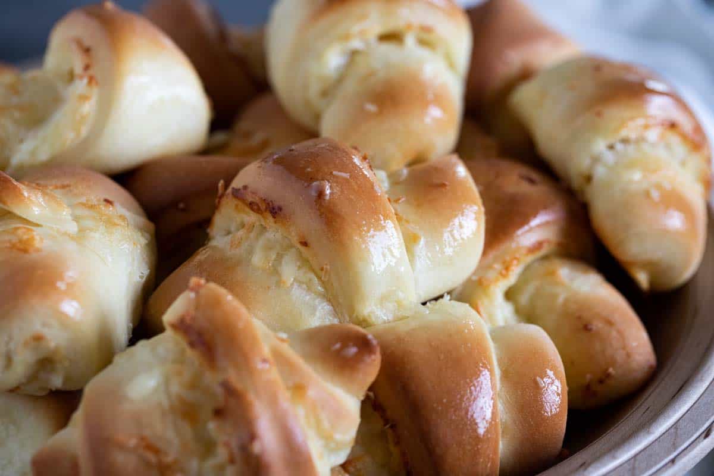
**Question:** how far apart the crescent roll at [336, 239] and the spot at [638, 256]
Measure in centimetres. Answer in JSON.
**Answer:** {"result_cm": 10.7}

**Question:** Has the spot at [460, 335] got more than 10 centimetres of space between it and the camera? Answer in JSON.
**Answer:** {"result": true}

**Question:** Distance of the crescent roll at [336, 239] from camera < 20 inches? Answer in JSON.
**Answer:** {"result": true}

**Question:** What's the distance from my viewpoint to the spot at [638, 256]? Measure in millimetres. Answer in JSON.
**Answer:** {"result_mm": 331}

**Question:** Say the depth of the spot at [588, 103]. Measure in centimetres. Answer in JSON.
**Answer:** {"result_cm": 34.8}

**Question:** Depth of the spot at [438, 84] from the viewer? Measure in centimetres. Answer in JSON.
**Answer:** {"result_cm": 35.2}

